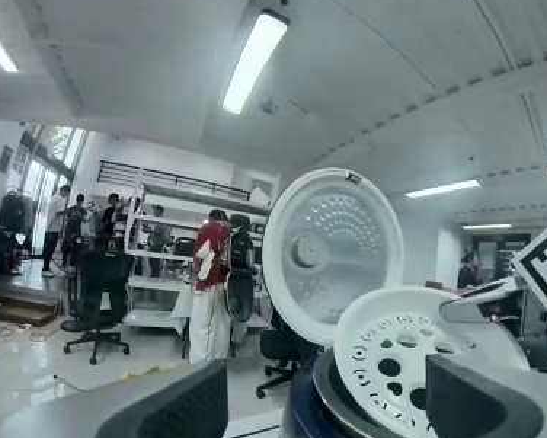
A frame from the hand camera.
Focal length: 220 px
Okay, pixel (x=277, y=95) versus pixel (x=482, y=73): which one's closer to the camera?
Pretty sure it's pixel (x=482, y=73).

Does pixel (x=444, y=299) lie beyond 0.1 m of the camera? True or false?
true

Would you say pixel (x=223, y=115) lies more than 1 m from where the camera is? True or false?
true

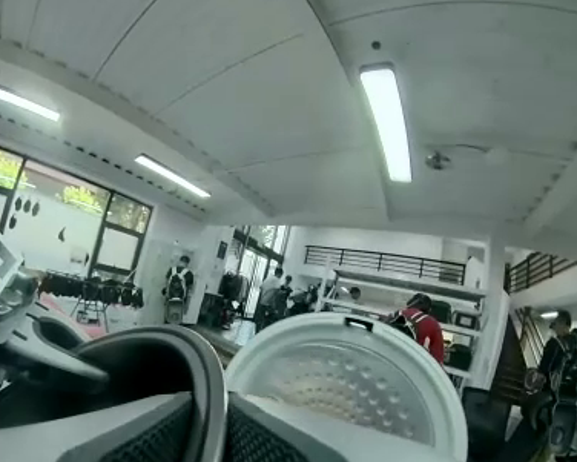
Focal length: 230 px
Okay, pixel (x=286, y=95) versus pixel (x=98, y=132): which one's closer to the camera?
Pretty sure it's pixel (x=286, y=95).

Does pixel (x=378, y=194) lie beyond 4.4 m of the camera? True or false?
false

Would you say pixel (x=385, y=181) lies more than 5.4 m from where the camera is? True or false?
false

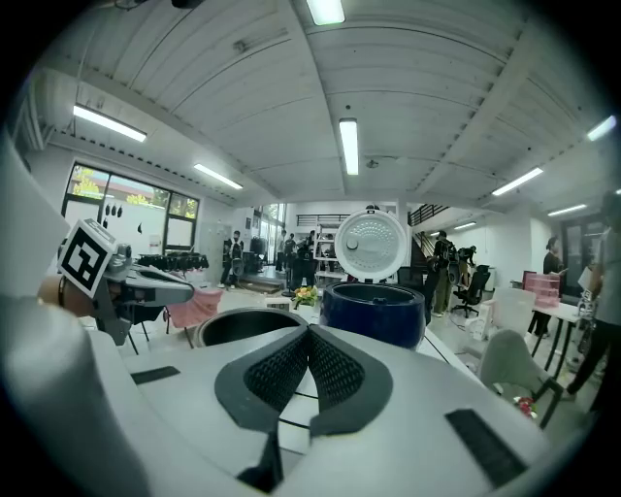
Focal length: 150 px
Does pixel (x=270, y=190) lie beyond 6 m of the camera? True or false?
false

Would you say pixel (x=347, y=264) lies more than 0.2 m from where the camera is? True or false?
true

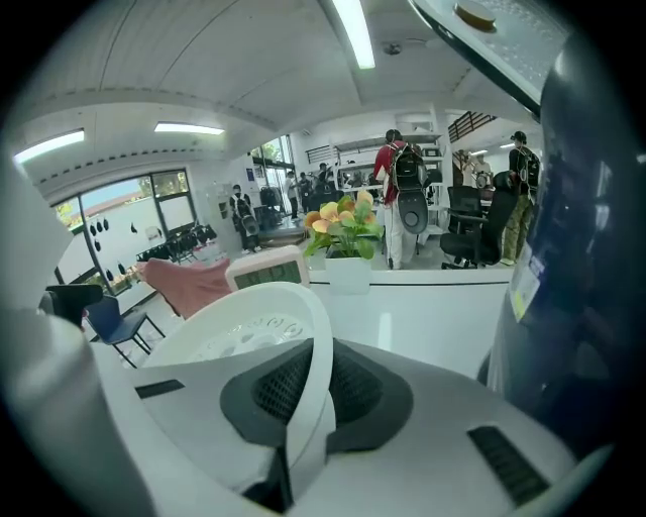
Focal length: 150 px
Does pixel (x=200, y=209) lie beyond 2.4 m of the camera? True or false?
true

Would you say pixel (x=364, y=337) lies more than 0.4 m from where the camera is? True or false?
false

